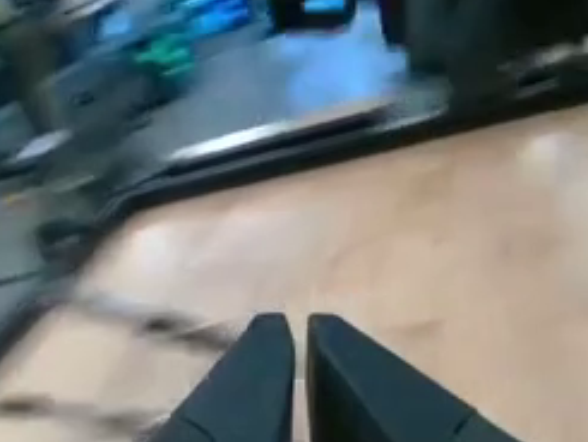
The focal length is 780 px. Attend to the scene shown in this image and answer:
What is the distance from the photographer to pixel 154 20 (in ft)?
16.326

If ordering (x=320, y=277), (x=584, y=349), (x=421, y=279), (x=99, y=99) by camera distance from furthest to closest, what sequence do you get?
(x=99, y=99), (x=320, y=277), (x=421, y=279), (x=584, y=349)

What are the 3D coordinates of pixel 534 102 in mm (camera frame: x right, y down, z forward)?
(203, -101, 684)

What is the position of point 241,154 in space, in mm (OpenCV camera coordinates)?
(-58, -71, 833)

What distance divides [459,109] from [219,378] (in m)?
0.664

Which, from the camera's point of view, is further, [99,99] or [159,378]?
[99,99]

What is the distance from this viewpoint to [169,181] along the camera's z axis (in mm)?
831

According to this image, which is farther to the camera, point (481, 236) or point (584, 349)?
point (481, 236)

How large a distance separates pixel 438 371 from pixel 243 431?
0.365 meters

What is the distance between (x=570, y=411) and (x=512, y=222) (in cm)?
19.3

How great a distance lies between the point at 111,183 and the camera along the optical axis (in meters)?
2.881

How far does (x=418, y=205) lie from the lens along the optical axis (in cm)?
60.9

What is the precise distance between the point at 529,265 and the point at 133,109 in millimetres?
4658

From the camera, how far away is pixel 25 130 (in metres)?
4.804

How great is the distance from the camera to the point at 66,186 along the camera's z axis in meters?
2.946

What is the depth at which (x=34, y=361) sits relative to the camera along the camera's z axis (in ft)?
1.954

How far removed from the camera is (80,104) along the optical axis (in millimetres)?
4831

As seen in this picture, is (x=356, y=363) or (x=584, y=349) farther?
(x=584, y=349)

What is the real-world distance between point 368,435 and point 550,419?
1.023 feet

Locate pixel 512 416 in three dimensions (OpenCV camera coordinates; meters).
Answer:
(0.100, 0.090, 0.372)

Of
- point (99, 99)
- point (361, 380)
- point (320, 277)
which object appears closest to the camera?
point (361, 380)

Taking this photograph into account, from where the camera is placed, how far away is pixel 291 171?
0.771 m
